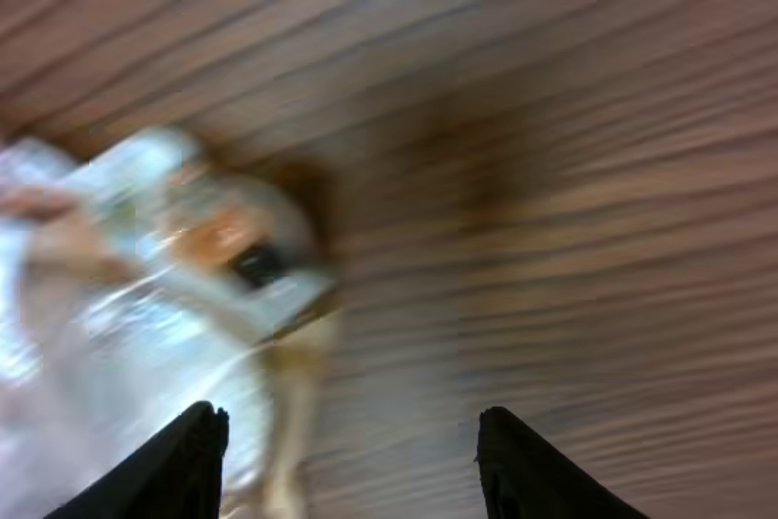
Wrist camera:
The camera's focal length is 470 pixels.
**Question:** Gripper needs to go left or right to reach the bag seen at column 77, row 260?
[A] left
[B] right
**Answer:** [A]

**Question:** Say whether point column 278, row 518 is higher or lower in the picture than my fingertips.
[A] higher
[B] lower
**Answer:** [B]

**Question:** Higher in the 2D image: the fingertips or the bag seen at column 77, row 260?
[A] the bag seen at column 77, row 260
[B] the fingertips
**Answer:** [A]

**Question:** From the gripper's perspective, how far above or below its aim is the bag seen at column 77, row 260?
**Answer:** 1.5 centimeters up

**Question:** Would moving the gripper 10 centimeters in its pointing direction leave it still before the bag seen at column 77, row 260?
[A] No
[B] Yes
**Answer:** [A]

